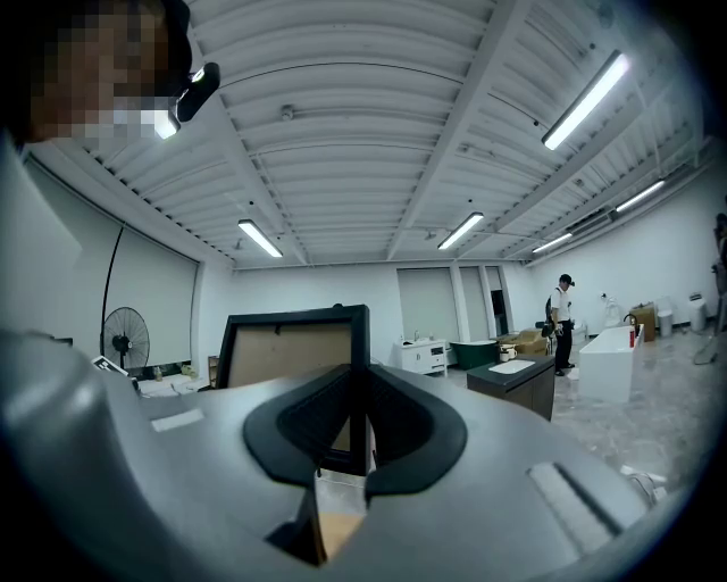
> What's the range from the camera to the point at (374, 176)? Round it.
1.8 m
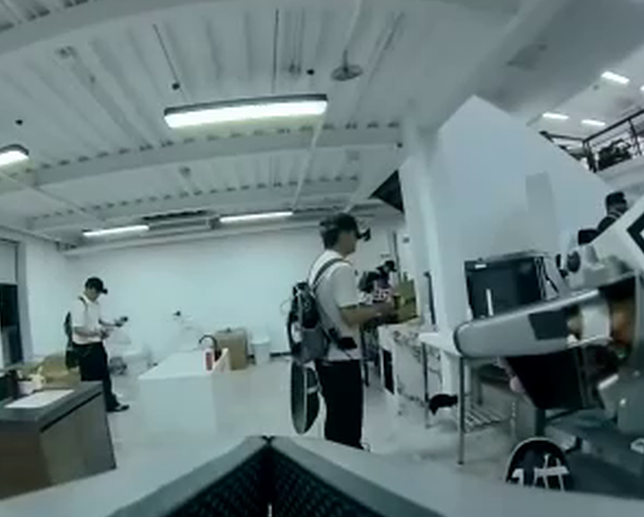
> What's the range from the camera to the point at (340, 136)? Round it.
3.5 m
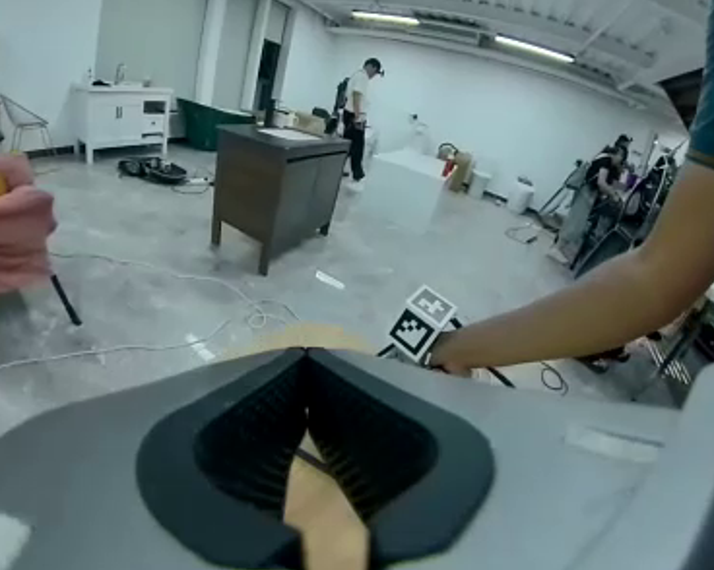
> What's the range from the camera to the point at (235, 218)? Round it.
1.5 m
